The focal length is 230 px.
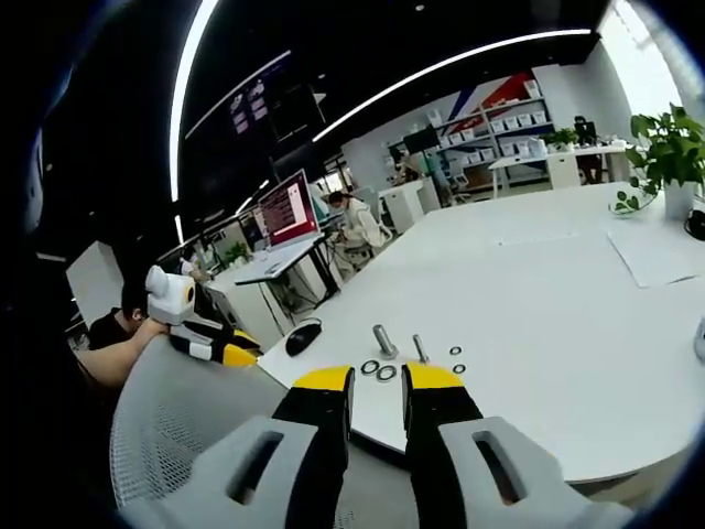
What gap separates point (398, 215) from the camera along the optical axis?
3.676 metres

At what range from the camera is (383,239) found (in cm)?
267.9

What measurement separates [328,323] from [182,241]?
16.024ft

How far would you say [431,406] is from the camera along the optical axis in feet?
0.232

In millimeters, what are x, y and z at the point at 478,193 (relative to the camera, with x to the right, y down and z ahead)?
(2393, -1506, 4375)

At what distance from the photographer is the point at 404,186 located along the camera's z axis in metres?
3.511

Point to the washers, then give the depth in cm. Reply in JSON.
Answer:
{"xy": [379, 370], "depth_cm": 36.7}

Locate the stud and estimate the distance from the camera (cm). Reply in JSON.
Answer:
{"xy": [420, 348], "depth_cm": 33.2}

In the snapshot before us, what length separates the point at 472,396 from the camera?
24.8cm

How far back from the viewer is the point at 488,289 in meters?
0.439

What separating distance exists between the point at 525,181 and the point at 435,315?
14.885ft

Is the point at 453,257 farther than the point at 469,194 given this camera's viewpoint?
No

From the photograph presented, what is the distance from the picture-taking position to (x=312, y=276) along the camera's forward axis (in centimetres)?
232.0

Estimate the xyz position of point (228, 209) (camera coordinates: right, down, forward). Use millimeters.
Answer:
(-2705, -1071, 3922)

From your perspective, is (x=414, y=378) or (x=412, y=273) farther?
(x=412, y=273)

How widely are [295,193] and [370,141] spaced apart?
4.727 meters

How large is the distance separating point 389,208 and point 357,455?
3702 millimetres

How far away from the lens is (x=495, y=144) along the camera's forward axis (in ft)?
12.437

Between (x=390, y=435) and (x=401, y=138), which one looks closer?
(x=390, y=435)
